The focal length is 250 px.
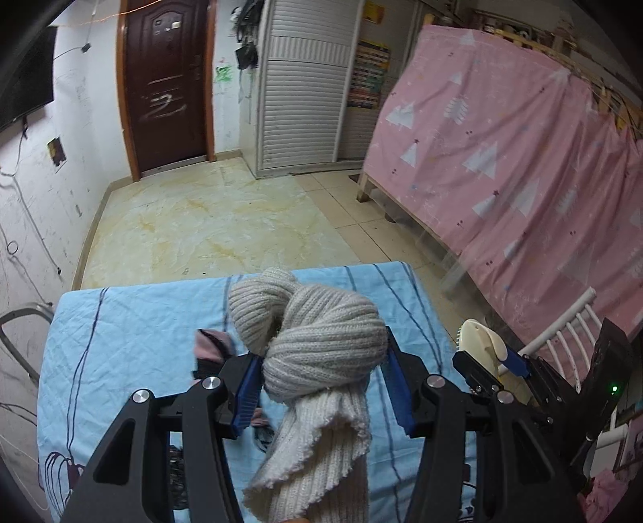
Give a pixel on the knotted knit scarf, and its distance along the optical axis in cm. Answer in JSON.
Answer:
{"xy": [321, 350], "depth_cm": 7.9}

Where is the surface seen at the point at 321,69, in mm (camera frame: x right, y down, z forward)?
(-12, -1561, 1405)

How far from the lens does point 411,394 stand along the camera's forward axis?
0.231 ft

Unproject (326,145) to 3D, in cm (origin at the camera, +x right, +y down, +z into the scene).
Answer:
(2.9, -114.3, 198.5)

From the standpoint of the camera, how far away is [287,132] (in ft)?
5.677

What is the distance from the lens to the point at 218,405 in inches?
2.64

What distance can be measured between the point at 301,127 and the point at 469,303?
5.799 ft

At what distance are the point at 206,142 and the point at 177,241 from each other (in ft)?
4.203

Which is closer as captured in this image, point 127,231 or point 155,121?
point 127,231

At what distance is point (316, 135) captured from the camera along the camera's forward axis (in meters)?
1.868

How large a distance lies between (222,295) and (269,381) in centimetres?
23.4

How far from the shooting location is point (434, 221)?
1312 mm

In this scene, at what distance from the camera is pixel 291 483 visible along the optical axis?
0.062m

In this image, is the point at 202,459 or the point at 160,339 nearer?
the point at 202,459

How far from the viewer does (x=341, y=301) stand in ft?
0.321

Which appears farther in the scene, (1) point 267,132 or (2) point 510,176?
(1) point 267,132

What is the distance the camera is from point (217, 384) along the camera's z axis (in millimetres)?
72

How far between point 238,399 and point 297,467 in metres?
0.031
